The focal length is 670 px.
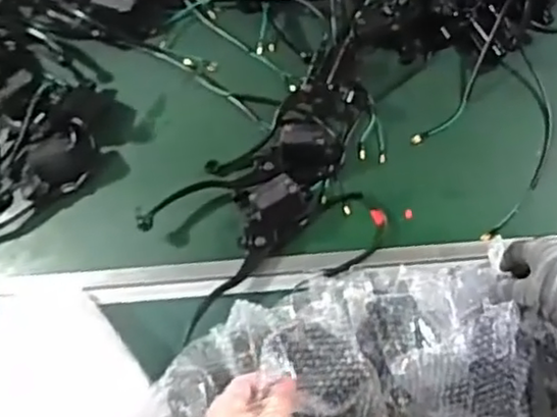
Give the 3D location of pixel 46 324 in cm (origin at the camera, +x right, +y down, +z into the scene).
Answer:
(-23.0, 11.3, 78.4)

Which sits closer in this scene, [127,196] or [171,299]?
[171,299]

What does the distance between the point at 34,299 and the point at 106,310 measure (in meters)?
0.088

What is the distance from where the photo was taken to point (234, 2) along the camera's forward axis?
93.1cm

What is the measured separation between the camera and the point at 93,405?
725mm

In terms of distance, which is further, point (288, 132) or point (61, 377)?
point (288, 132)

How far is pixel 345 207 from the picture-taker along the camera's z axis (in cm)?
81.4

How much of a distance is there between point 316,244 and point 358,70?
243mm

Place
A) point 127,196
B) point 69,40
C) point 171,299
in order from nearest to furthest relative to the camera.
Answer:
point 171,299 → point 127,196 → point 69,40

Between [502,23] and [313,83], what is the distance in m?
0.266

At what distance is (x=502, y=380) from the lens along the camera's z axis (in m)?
0.564

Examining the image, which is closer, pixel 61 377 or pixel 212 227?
pixel 61 377

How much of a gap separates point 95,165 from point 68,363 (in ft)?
0.812

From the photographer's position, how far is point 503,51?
0.813 m

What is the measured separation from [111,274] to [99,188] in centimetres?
10.9

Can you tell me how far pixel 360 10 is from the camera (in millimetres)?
880

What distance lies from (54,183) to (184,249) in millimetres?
179

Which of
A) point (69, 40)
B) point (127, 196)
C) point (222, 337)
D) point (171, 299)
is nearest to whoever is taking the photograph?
point (222, 337)

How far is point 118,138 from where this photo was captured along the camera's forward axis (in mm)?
900

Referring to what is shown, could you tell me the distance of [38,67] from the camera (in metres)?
0.982

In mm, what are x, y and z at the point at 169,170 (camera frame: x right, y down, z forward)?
(-129, -50, 872)

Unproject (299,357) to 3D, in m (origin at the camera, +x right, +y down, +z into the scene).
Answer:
(0.022, 0.129, 0.629)

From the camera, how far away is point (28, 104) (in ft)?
2.902
